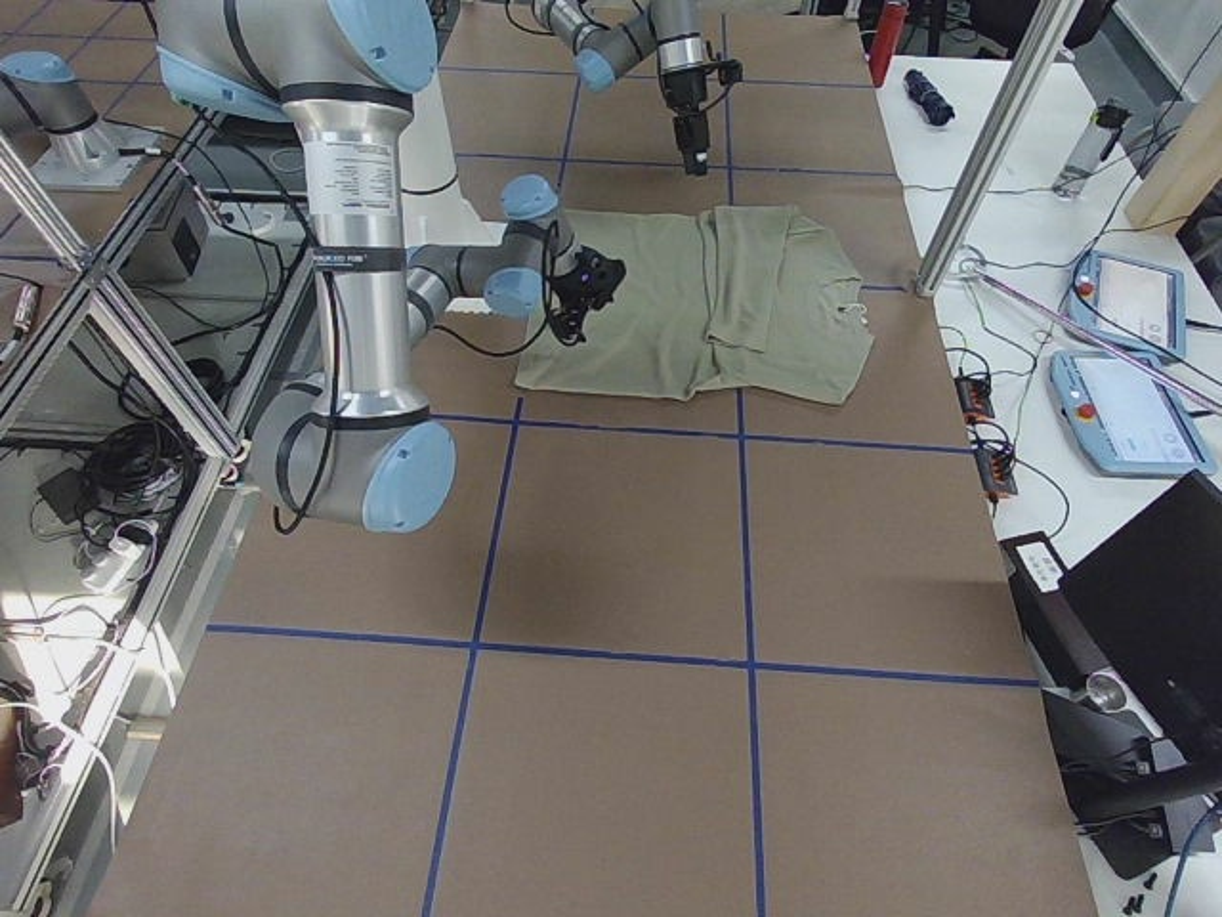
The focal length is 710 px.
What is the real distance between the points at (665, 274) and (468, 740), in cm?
96.6
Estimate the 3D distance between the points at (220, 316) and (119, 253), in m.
0.833
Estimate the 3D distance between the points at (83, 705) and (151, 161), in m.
1.322
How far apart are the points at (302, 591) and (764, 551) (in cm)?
71.2
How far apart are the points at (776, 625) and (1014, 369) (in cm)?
84.5
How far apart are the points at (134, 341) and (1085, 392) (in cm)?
210.5
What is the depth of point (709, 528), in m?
1.133
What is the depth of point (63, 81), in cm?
157.1
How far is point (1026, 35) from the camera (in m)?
1.052
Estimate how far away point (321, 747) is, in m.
0.941
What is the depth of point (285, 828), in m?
0.887
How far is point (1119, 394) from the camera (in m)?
1.410
